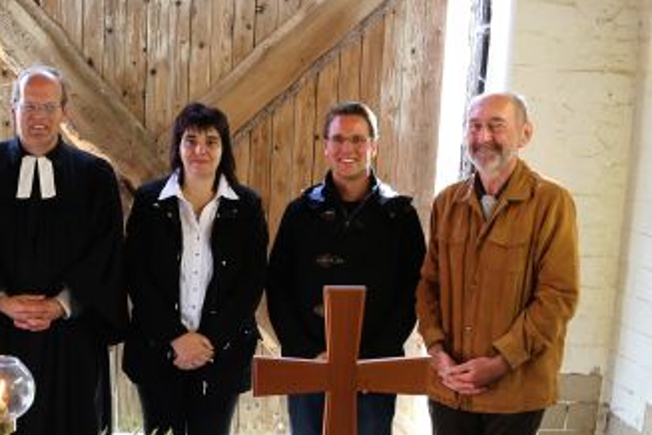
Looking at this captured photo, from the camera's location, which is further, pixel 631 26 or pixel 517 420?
pixel 631 26

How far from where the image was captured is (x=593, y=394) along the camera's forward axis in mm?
3682

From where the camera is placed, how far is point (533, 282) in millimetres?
2681

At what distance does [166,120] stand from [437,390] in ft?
6.07

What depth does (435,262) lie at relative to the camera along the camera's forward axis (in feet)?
9.12

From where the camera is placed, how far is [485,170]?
8.92ft

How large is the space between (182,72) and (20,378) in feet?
8.39

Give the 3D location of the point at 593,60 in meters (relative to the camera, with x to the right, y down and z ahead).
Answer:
(1.01, -0.60, 3.61)

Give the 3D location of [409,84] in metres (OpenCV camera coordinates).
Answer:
(0.37, -0.61, 4.18)

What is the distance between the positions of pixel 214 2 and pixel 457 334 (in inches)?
78.5

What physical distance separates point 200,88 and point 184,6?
36cm

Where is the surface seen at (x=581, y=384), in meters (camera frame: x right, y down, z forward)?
(1.01, 0.67, 3.67)

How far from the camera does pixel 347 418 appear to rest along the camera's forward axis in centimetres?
188

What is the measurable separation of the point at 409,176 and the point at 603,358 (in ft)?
3.84

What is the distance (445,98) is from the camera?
4215mm

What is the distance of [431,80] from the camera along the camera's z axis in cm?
421

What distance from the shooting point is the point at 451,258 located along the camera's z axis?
2.70 meters

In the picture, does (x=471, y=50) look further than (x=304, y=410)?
Yes

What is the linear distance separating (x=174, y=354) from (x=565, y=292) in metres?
1.17

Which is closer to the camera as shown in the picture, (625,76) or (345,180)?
(345,180)

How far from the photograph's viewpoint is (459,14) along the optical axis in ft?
13.6
